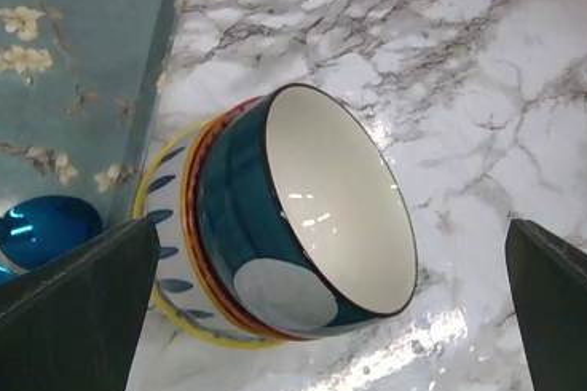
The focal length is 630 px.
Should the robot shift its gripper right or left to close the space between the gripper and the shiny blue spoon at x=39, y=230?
left
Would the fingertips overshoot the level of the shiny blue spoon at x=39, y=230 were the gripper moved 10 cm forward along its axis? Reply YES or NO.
YES
